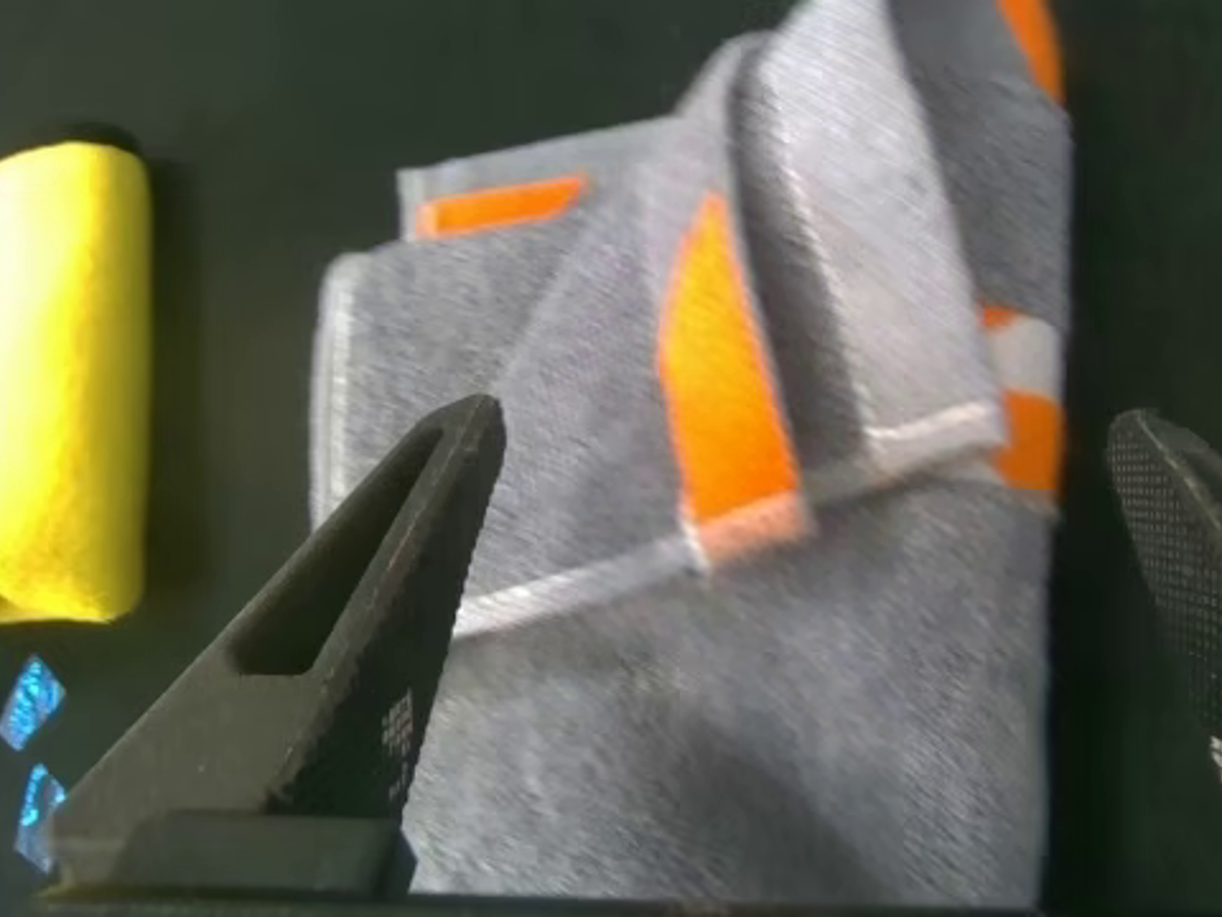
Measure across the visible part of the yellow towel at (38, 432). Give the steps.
Physical span ≈ 13.9 cm
Edge pixels: (38, 149), (38, 617)
Apparent span = 617 − 149 = 468 px
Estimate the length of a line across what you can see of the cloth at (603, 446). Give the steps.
Physical span ≈ 14.5 cm
Edge pixels: (313, 441), (1059, 454)
Apparent span = √((1059 − 313)² + (454 − 441)²) = 746 px
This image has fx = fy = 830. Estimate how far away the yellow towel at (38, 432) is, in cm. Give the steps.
Depth = focal length × physical span ÷ apparent span = 830 × 13.9 ÷ 468 = 24.7 cm
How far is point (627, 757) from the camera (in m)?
0.143
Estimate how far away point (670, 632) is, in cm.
14.9
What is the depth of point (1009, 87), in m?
0.151
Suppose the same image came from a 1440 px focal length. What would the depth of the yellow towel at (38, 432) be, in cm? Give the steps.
Depth = focal length × physical span ÷ apparent span = 1440 × 13.9 ÷ 468 = 42.8 cm
